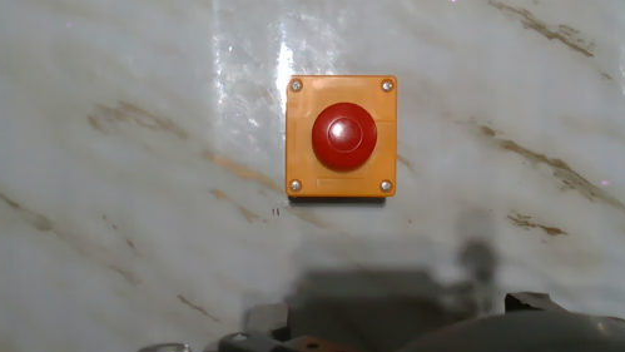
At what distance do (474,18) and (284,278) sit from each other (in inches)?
9.57

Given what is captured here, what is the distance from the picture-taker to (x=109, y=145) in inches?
16.80

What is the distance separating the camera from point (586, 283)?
440 millimetres

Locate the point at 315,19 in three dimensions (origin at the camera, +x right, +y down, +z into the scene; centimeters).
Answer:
(0.2, -11.8, 42.9)

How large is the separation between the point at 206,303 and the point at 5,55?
24.1cm

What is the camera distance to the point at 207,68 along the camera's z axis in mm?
428

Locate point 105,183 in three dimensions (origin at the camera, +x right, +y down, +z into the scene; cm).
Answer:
(-15.7, 0.6, 42.7)

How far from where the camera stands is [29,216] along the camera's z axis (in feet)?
1.398

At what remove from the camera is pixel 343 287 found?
0.434 metres

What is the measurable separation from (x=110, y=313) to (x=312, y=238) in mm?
164

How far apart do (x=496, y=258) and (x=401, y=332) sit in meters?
0.092

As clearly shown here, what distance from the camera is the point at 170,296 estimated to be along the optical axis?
0.430 meters

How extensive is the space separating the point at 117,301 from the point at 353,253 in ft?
0.605

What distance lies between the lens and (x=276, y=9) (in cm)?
42.8

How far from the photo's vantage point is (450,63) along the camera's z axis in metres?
0.432

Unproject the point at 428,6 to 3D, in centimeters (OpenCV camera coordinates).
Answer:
(8.7, -12.7, 43.0)

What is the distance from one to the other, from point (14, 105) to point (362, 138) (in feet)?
0.882

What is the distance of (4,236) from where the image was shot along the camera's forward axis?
426 mm
